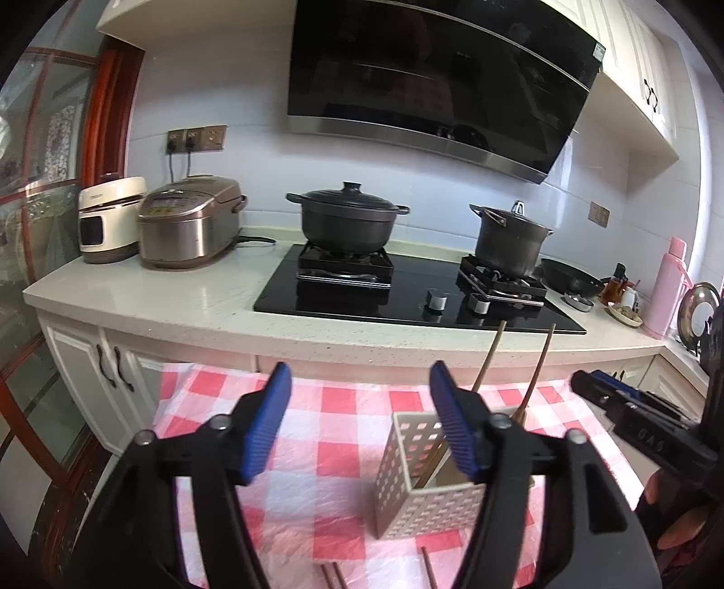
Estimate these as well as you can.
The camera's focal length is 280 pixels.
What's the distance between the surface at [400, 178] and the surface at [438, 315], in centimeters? 56.1
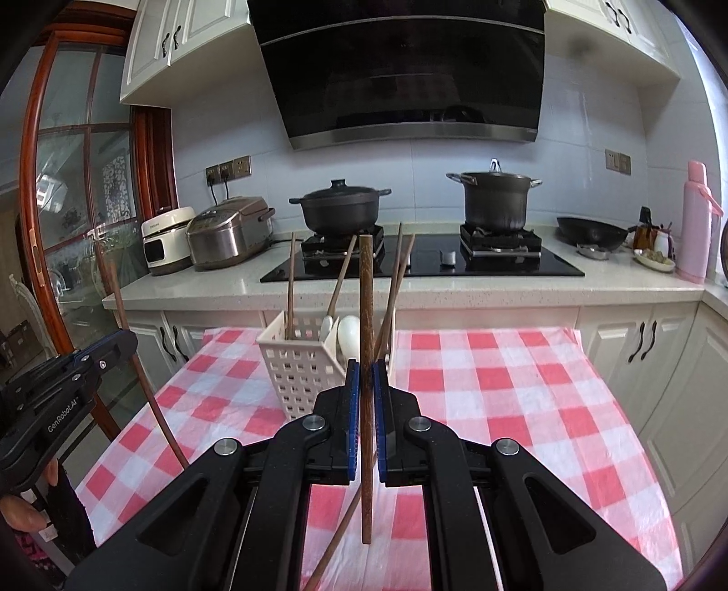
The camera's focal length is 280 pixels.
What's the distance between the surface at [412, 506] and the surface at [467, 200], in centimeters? 75.5
